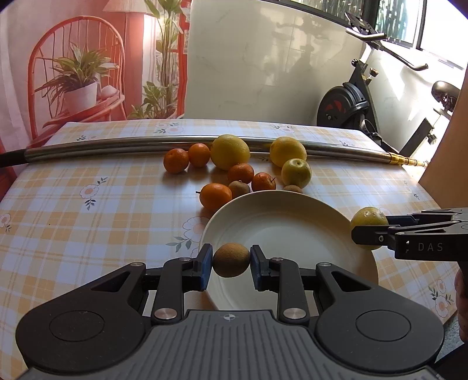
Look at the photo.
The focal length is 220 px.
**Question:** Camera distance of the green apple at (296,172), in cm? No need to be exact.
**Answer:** It's roughly 30 centimetres from the lens.

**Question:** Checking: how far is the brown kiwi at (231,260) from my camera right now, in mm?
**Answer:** Estimated at 136 millimetres.

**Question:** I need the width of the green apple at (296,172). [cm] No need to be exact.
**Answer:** Around 5 centimetres, I'd say.

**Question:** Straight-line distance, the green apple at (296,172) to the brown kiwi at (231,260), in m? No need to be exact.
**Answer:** approx 0.21 metres

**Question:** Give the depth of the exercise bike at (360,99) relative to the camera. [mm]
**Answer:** Maybe 988 millimetres.

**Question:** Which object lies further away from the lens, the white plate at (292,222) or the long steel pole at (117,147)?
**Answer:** The long steel pole is farther.

